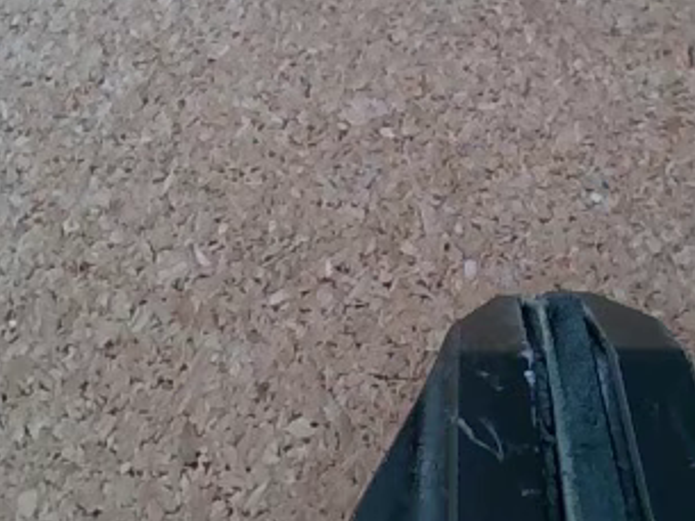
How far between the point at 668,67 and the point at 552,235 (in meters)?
0.036

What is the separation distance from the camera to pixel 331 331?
0.110 m

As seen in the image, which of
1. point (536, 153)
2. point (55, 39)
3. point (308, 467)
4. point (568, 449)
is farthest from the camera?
point (55, 39)

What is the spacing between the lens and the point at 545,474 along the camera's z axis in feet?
0.216

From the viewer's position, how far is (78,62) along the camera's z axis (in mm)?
139

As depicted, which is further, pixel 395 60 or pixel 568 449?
pixel 395 60

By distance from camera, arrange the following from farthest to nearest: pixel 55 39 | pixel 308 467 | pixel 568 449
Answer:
1. pixel 55 39
2. pixel 308 467
3. pixel 568 449

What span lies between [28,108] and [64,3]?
22 millimetres

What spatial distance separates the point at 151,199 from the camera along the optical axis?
124 mm

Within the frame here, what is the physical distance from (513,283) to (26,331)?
0.060 metres

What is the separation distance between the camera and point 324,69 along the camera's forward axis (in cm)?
13.4

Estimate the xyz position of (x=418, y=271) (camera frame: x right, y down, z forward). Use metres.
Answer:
(0.009, 0.002, 0.114)

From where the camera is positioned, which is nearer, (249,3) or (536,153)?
(536,153)

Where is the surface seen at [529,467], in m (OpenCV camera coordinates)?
(0.014, 0.016, 0.066)

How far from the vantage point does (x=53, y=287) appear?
11.8 centimetres

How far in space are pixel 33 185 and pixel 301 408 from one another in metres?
0.051

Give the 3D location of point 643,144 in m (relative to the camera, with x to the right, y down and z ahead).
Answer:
(0.041, -0.016, 0.121)

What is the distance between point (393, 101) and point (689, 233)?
46 mm

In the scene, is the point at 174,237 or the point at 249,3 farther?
the point at 249,3

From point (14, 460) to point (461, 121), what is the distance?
0.071 m

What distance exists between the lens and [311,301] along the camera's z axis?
11.3cm

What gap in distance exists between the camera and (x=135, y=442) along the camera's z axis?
10.5cm

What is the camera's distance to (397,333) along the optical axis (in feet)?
0.359
